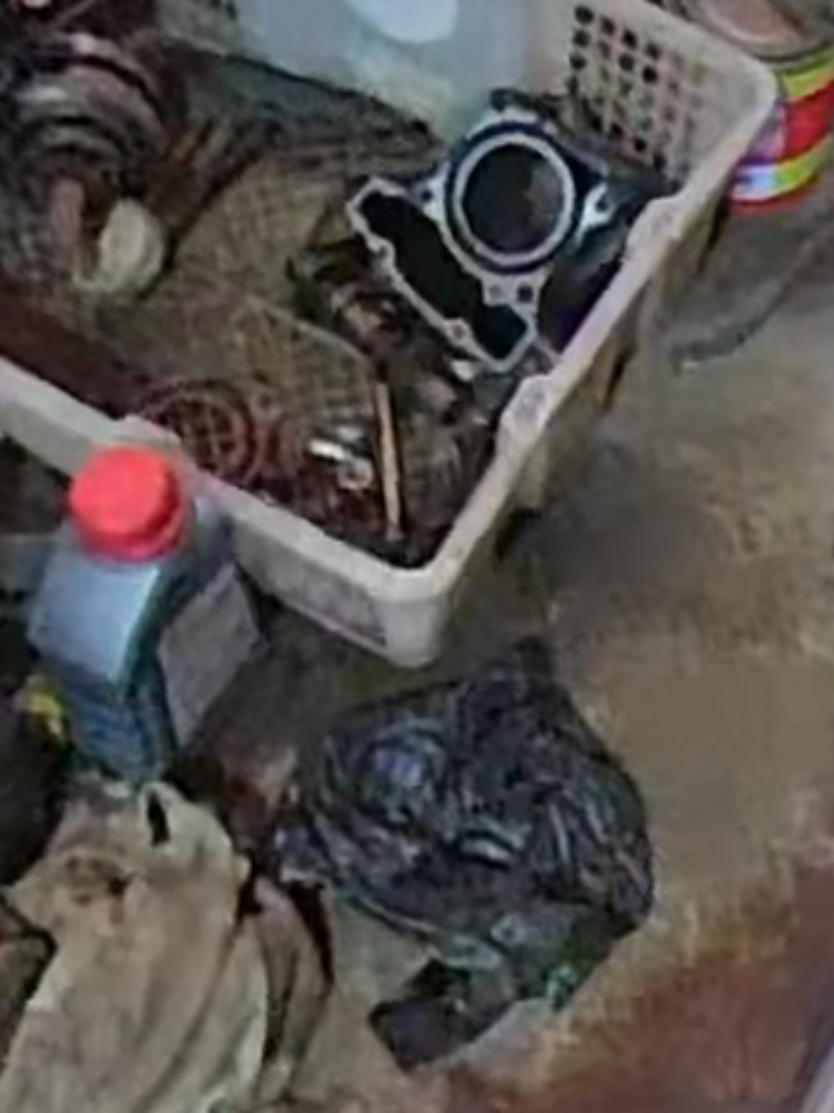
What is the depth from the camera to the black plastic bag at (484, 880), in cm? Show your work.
Opposite edges: (377, 702), (561, 1007)
True span across the line of sight ≈ 17.5 cm
Apparent span = √((561 − 377)² + (1007 − 702)²) = 356 px
Focal length ≈ 1980 px
Distance = focal length × true span ÷ apparent span = 1980 × 17.5 ÷ 356 = 97.3 cm
